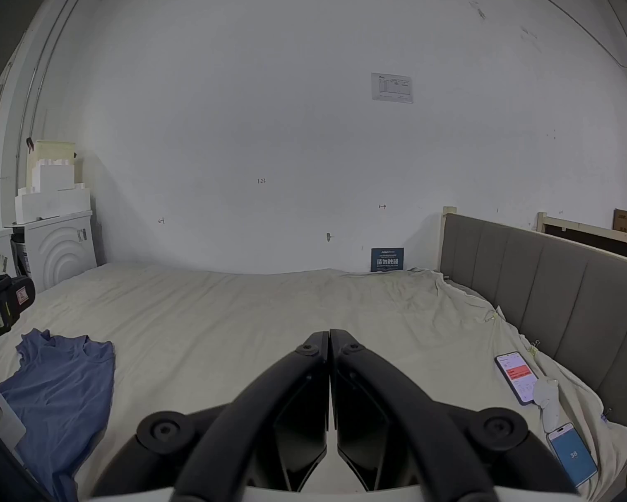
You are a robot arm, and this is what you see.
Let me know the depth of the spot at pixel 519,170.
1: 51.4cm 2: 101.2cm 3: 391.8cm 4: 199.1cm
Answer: 2
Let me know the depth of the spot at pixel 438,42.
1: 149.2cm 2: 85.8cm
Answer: 2
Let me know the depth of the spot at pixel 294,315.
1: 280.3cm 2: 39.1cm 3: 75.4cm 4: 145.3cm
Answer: 3
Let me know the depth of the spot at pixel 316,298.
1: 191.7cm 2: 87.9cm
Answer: 2
